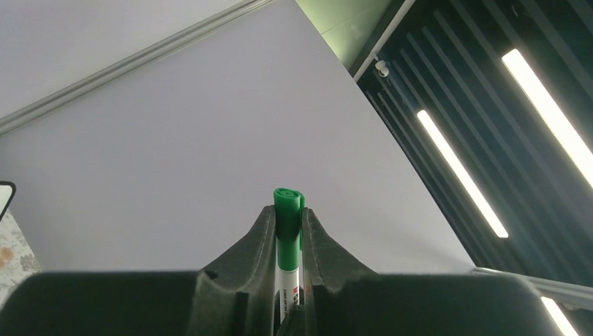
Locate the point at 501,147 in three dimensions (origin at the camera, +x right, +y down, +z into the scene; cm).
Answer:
(169.5, -16.9, 257.9)

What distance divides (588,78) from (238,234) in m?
2.281

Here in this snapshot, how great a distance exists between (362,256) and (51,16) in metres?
0.912

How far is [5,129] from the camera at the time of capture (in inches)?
31.78

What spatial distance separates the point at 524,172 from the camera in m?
2.473

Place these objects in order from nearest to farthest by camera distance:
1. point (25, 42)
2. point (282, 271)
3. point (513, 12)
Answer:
point (282, 271), point (25, 42), point (513, 12)

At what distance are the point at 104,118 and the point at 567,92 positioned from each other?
256.1cm

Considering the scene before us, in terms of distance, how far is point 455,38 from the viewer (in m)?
2.497

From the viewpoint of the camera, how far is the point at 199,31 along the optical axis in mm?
913

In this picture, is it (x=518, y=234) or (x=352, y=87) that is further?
(x=518, y=234)

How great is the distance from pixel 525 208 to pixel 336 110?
2.513m

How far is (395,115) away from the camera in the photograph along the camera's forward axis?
3.271 metres

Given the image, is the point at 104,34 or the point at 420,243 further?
the point at 420,243

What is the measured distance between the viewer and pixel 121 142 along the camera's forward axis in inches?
33.40

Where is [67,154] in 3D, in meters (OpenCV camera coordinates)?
(-0.607, -0.035, 0.824)

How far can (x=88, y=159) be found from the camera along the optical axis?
2.719ft

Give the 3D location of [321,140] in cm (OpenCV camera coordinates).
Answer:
(7.2, -7.8, 91.3)

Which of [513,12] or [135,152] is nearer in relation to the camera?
[135,152]

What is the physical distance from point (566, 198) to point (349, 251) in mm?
2369

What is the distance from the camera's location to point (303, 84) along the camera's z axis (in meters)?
0.939

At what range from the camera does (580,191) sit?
2.242m

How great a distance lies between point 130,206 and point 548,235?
10.080ft

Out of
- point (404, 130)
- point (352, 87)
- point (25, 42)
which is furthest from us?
point (404, 130)
